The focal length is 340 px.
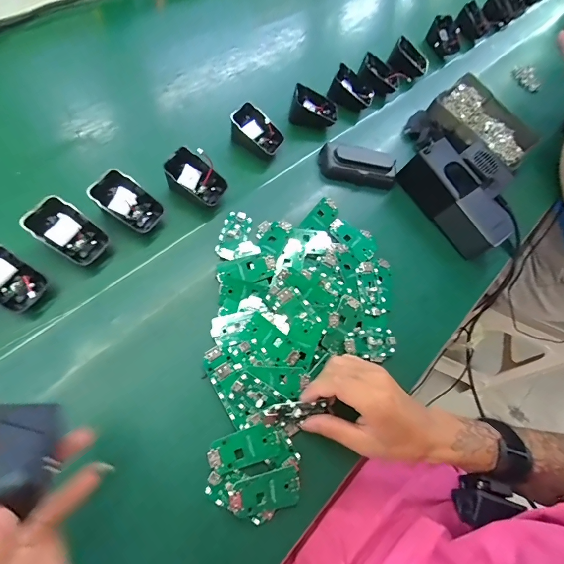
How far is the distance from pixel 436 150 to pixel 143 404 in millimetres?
459

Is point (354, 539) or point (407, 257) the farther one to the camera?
point (407, 257)

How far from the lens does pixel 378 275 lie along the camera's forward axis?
1.361 feet

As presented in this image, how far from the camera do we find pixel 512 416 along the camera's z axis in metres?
1.180

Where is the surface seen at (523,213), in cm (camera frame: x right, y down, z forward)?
(44.5, -12.6, 62.8)

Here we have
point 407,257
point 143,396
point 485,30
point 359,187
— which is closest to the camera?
point 143,396

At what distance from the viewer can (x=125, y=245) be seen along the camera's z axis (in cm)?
38.8

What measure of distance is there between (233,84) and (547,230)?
2.009 ft

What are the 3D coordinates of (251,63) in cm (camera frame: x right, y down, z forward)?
(-4.8, -34.1, 53.1)

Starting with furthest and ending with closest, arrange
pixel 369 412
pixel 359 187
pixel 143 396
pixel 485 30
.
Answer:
pixel 485 30
pixel 359 187
pixel 143 396
pixel 369 412

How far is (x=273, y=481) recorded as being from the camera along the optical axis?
0.307 meters

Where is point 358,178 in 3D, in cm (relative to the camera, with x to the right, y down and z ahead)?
(10.3, -13.9, 45.6)

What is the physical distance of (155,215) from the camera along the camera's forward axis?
0.380 m

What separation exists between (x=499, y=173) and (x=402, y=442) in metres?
0.392

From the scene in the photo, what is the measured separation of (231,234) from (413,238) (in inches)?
10.78

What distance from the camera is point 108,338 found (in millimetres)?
328

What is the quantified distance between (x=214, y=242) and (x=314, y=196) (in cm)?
16.9

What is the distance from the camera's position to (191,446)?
0.341 meters

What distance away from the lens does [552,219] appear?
0.621 metres

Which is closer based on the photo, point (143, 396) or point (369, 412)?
point (369, 412)

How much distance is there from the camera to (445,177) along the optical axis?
43.1cm

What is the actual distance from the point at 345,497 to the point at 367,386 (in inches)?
6.72

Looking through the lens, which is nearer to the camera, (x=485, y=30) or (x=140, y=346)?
(x=140, y=346)
